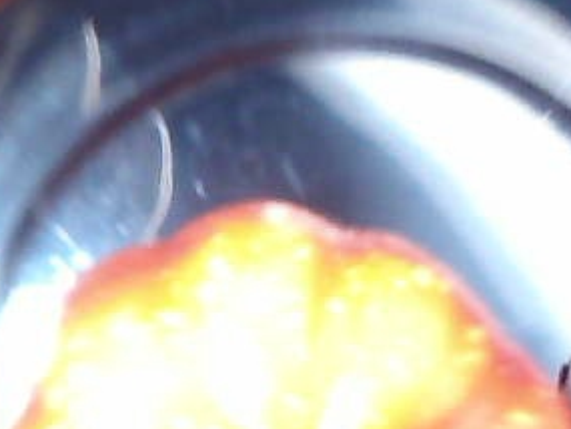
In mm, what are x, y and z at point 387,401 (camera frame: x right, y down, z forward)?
(11, 20, 98)

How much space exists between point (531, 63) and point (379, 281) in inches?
3.08

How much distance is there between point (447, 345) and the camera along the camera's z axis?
101 mm

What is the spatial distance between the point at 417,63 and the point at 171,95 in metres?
0.045

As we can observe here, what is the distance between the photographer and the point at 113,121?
15.5 centimetres

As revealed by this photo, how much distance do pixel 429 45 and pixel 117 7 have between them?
5.6 cm

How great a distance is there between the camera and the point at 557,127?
0.167 m

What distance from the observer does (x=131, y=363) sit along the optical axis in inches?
3.89

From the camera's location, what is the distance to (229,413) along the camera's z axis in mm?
97

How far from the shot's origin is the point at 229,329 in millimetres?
99

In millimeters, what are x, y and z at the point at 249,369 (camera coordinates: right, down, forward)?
(-4, 17, 98)

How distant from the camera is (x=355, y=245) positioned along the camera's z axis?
10.7 cm

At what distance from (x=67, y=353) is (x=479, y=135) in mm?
94

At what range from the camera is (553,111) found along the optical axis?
6.55 inches

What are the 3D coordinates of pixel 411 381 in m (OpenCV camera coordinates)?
(0.014, 0.018, 0.099)

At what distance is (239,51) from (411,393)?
81 millimetres

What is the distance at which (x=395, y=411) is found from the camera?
3.86 inches

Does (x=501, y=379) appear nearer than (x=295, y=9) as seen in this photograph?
Yes

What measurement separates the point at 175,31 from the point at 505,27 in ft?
0.192

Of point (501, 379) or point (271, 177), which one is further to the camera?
point (271, 177)
